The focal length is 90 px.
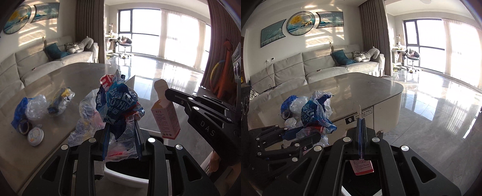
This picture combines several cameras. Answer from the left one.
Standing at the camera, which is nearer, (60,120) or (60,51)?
(60,120)

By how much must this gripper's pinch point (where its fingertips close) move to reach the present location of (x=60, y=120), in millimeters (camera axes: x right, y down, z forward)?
(-167, 19, 84)

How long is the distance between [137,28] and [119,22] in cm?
82.4

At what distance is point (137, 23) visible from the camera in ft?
8.682

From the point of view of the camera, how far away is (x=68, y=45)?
1575 millimetres

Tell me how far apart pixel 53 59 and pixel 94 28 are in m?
1.196

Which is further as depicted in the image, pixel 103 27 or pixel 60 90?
pixel 103 27

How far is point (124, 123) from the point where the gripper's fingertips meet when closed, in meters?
0.030

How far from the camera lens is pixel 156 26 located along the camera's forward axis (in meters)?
2.451

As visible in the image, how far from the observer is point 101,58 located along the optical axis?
205.0 centimetres

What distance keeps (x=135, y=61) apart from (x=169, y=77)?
123.1cm

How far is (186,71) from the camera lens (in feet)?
7.759

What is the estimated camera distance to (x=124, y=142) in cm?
10.1

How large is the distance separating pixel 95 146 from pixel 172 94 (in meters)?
0.121

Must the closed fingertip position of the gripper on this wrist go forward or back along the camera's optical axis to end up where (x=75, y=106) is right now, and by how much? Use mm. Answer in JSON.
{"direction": "forward", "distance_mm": 134}

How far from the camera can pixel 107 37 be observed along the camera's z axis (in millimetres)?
2537

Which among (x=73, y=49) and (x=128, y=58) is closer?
(x=73, y=49)

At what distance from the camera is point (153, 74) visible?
1.708 m

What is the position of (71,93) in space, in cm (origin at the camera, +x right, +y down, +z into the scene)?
(-16.3, -2.5, 27.7)

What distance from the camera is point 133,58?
299.2cm

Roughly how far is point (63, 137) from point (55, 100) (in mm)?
114

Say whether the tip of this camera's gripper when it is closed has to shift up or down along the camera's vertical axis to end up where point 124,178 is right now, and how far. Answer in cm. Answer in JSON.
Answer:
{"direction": "down", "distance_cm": 18.8}

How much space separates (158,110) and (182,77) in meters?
2.311

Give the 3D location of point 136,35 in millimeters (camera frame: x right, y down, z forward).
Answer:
(619, -2581, 2996)

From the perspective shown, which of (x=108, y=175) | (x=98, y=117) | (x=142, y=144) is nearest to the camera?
(x=142, y=144)

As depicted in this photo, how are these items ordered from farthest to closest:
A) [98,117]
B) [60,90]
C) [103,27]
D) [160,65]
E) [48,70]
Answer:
[160,65]
[103,27]
[48,70]
[60,90]
[98,117]

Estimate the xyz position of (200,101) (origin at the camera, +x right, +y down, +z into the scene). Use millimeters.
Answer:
(125, 0, 107)
